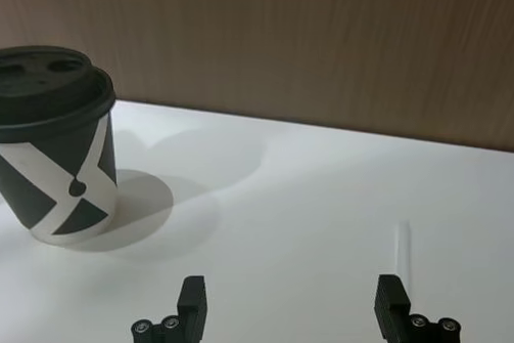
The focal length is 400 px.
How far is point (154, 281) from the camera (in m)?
0.256
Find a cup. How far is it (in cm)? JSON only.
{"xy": [29, 105], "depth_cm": 20.4}
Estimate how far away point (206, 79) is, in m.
0.393
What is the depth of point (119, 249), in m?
0.273
